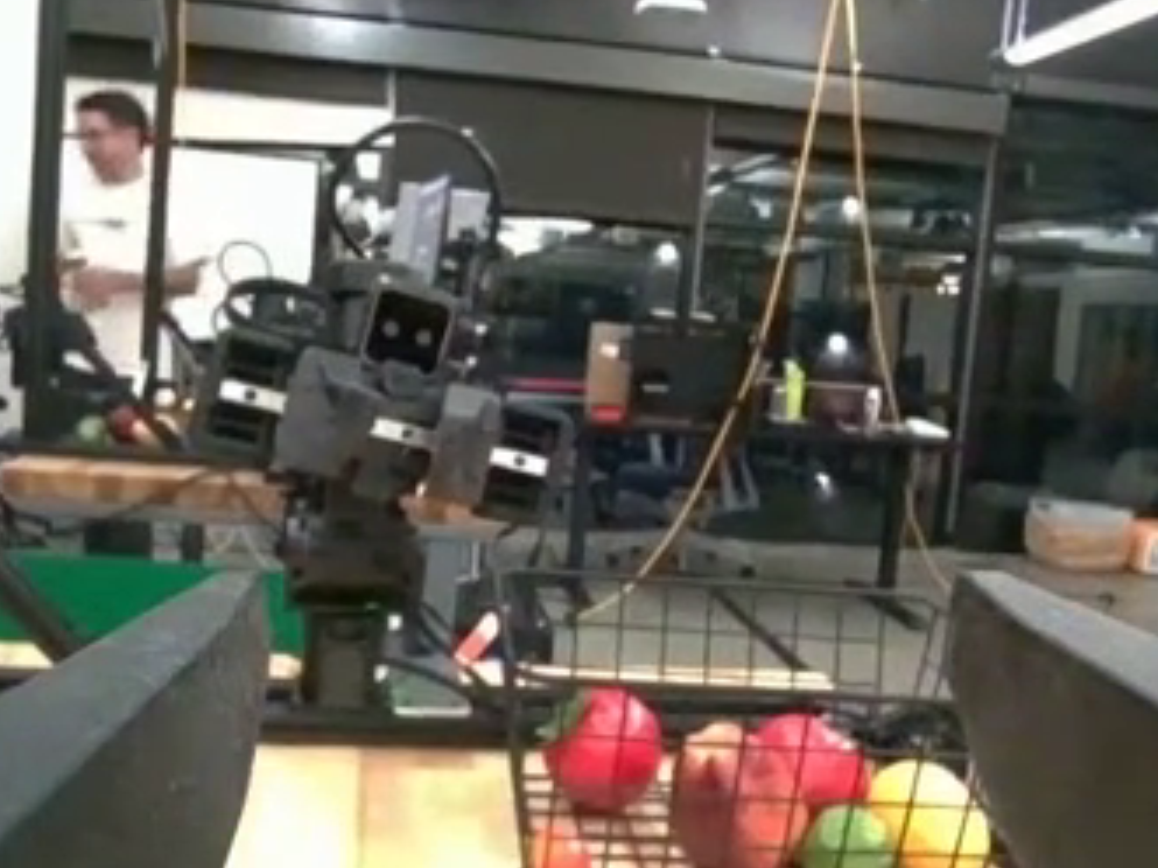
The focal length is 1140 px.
- How broad is the tomato near (599, 757)?
- 65 mm wide.
- How far into the scene is the tomato near (599, 757), counting from the camera?
- About 641 mm from the camera.
